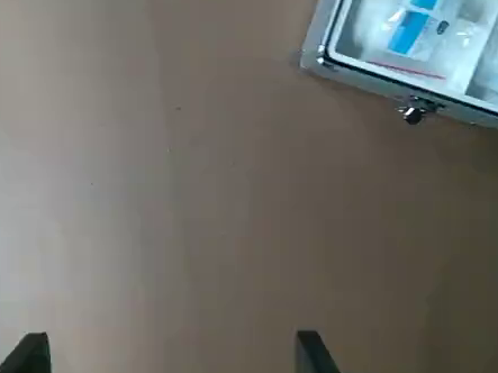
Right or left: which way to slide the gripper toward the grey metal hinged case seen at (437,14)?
right
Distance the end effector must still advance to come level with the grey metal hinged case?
288 mm
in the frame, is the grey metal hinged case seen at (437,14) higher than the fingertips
yes
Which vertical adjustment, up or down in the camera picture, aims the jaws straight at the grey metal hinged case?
up
